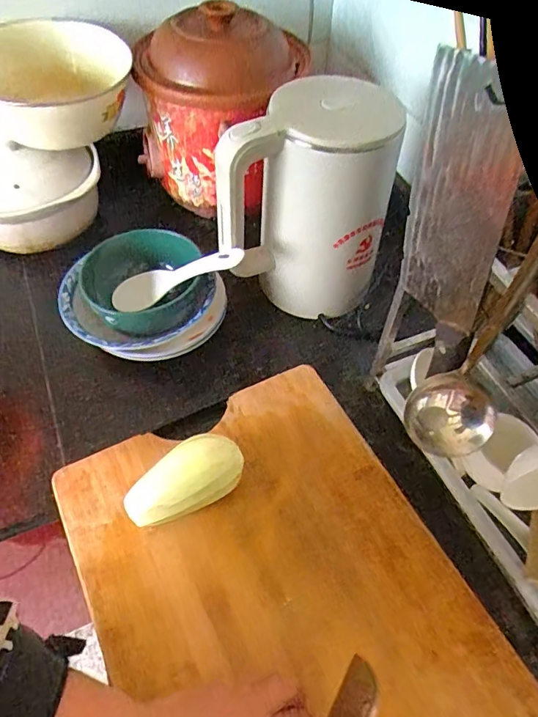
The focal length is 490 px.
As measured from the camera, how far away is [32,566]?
3.391 feet

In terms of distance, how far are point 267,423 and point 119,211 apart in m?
0.467

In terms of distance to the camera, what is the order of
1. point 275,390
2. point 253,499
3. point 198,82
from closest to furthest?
1. point 253,499
2. point 275,390
3. point 198,82

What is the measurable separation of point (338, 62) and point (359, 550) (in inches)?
33.20

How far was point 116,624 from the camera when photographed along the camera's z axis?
0.411 meters

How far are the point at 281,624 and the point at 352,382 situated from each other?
27.5 cm

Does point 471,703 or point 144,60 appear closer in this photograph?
point 471,703

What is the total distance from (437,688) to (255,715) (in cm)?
15.9

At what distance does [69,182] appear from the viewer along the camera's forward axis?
2.348ft

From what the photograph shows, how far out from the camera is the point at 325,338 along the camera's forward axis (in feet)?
2.075

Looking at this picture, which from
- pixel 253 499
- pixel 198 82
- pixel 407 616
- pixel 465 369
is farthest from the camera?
pixel 198 82

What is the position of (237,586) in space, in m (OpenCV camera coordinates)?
(-0.028, 0.201, 0.436)

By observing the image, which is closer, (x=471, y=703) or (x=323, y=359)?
(x=471, y=703)

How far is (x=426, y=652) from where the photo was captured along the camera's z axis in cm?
40.4

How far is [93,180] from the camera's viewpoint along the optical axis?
0.668 metres

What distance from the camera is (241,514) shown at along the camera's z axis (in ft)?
1.537

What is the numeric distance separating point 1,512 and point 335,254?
1.477 ft

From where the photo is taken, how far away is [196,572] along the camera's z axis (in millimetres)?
440

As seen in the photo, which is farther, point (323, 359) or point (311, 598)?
point (323, 359)

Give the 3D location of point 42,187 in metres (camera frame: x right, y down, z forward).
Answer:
(-0.335, -0.253, 0.731)

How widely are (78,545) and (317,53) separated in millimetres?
823

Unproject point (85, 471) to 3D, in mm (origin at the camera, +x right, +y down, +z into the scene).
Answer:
(-183, 112, 492)

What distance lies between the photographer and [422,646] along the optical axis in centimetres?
40.7
